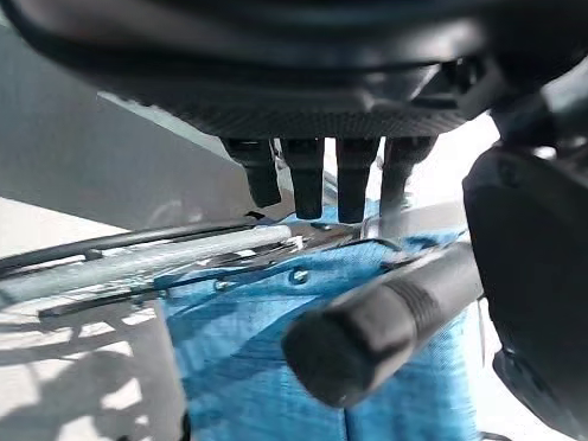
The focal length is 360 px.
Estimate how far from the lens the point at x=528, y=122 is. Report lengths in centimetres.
Depth: 6 cm.

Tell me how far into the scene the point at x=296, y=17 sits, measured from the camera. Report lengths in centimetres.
5 cm.

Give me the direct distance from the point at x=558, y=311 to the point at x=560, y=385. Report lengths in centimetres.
About 2 cm apart.

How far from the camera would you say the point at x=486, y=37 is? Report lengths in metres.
I'd estimate 0.05 m.

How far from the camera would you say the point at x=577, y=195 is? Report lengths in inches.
I'd say 2 in.

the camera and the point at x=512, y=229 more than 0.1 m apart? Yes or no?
no

